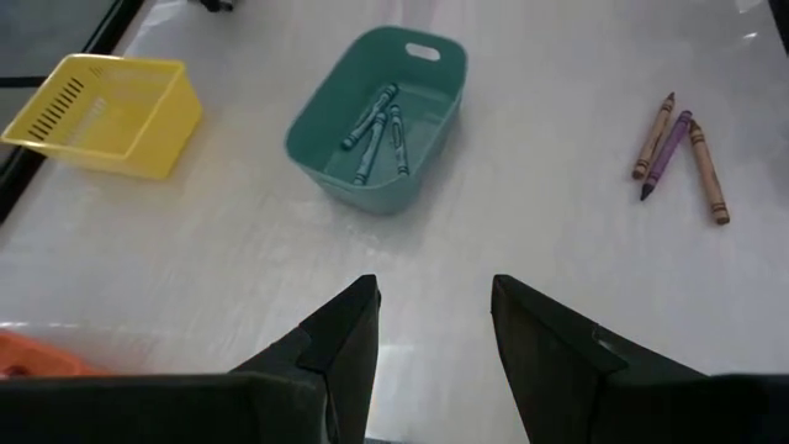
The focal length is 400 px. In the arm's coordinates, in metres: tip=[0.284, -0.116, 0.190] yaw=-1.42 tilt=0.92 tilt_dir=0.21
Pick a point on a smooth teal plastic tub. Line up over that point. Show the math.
Smooth teal plastic tub: at (390, 57)
Where the gripper would land: (438, 403)
Offset right in the image ≈ -0.027 m
Offset up in the image ≈ 0.283 m
Image right, in the arm's axes = (cos(yaw), sin(yaw)) = (cos(-1.42), sin(-1.42)) = (0.150, -0.989)
Image up, in the arm's axes = (-sin(yaw), cos(yaw)) = (0.989, 0.150)
Move = offset right · image right + offset up · image up = -0.027 · (0.150, -0.989) + 0.283 · (0.989, 0.150) = (0.276, 0.069) m
Goal = tip + move = (0.284, -0.116) + (0.276, 0.069) = (0.560, -0.047) m
Distance to move = √(0.276² + 0.069²) = 0.284 m
Lined up before moving (within 0.02 m)? 0.284 ≥ 0.02, so no
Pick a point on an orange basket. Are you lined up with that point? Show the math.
Orange basket: at (31, 358)
Where the gripper would land: (438, 403)
Offset right in the image ≈ -0.305 m
Offset up in the image ≈ 0.035 m
Image right, in the arm's axes = (cos(yaw), sin(yaw)) = (cos(-1.42), sin(-1.42)) = (0.150, -0.989)
Image up, in the arm's axes = (-sin(yaw), cos(yaw)) = (0.989, 0.150)
Move = offset right · image right + offset up · image up = -0.305 · (0.150, -0.989) + 0.035 · (0.989, 0.150) = (-0.011, 0.307) m
Goal = tip + move = (0.284, -0.116) + (-0.011, 0.307) = (0.273, 0.191) m
Distance to move = √((-0.011)² + 0.307²) = 0.307 m
Lined up (within 0.02 m)? 0.307 ≥ 0.02, so no
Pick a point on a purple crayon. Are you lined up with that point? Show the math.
Purple crayon: at (678, 133)
Where the gripper would land: (438, 403)
Offset right in the image ≈ 0.203 m
Offset up in the image ≈ 0.189 m
Image right, in the arm's axes = (cos(yaw), sin(yaw)) = (cos(-1.42), sin(-1.42)) = (0.150, -0.989)
Image up, in the arm's axes = (-sin(yaw), cos(yaw)) = (0.989, 0.150)
Move = offset right · image right + offset up · image up = 0.203 · (0.150, -0.989) + 0.189 · (0.989, 0.150) = (0.217, -0.172) m
Goal = tip + move = (0.284, -0.116) + (0.217, -0.172) = (0.501, -0.288) m
Distance to move = √(0.217² + (-0.172)²) = 0.277 m
Lined up (within 0.02 m)? 0.277 ≥ 0.02, so no
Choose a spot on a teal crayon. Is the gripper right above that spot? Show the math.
Teal crayon: at (379, 122)
Where the gripper would land: (438, 403)
Offset right in the image ≈ -0.041 m
Offset up in the image ≈ 0.238 m
Image right, in the arm's axes = (cos(yaw), sin(yaw)) = (cos(-1.42), sin(-1.42)) = (0.150, -0.989)
Image up, in the arm's axes = (-sin(yaw), cos(yaw)) = (0.989, 0.150)
Move = offset right · image right + offset up · image up = -0.041 · (0.150, -0.989) + 0.238 · (0.989, 0.150) = (0.229, 0.076) m
Goal = tip + move = (0.284, -0.116) + (0.229, 0.076) = (0.513, -0.040) m
Distance to move = √(0.229² + 0.076²) = 0.241 m
Lined up (within 0.02 m)? 0.241 ≥ 0.02, so no
